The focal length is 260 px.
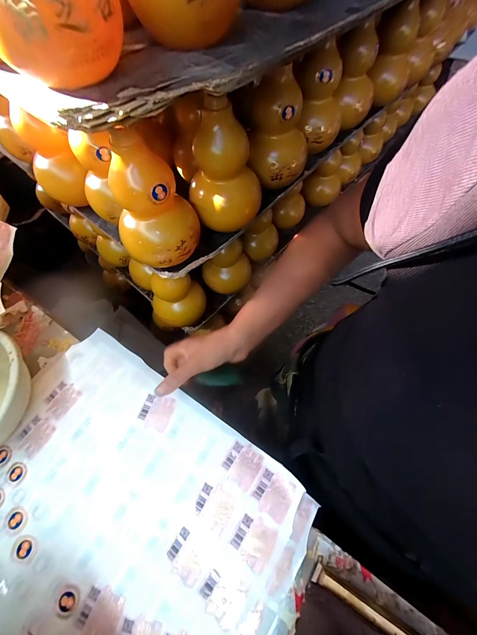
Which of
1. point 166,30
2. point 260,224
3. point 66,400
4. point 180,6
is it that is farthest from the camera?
point 260,224

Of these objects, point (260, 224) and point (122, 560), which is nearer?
point (122, 560)

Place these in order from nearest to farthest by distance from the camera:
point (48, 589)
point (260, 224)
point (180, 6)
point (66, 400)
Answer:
point (180, 6) → point (48, 589) → point (66, 400) → point (260, 224)

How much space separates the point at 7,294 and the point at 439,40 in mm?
1091

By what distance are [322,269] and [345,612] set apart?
346 mm

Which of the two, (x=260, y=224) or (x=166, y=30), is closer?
(x=166, y=30)

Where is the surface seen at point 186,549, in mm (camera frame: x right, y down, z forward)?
(-58, 262, 288)

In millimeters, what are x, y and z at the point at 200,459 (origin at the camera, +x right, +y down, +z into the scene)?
(-48, 181, 325)

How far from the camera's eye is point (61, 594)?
27.5 cm

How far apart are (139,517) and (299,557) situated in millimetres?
187

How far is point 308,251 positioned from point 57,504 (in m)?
0.44

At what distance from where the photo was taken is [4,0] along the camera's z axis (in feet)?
0.54

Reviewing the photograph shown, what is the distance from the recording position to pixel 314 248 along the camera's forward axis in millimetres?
333

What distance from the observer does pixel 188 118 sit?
0.37 meters

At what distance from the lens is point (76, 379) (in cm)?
38.0

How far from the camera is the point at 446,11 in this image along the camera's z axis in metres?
0.55

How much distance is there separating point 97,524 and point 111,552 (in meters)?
0.03

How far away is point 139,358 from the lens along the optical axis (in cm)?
39.3

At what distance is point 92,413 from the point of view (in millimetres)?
355

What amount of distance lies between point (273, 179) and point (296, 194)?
8.43 inches

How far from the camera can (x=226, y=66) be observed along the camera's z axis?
0.742 ft

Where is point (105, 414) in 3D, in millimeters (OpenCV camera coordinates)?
(-183, 134, 353)

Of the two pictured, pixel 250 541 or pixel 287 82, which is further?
pixel 287 82
